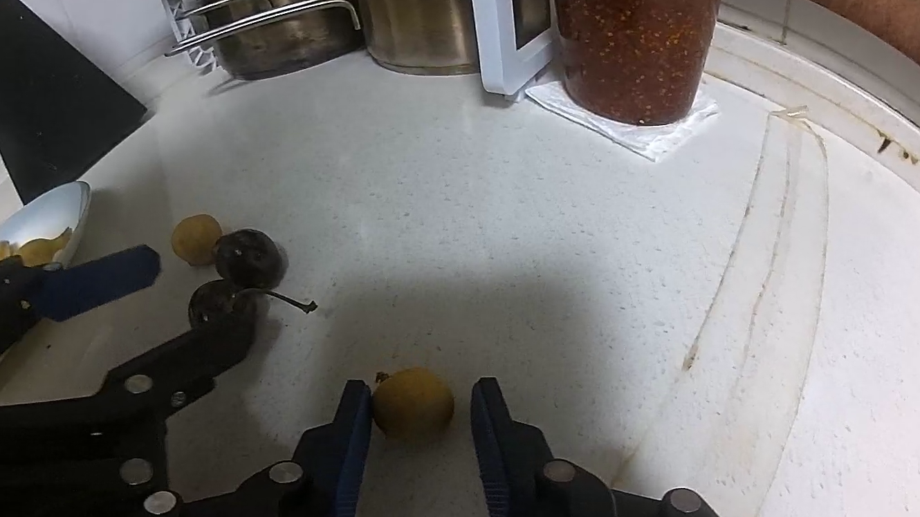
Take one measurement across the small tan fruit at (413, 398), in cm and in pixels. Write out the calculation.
Actual span ≈ 2.1 cm
Edge pixels: (413, 368), (413, 440)
Span in pixels = 440 − 368 = 72 px
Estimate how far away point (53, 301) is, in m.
0.111
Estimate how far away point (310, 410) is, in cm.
13.8
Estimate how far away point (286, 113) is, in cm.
29.2
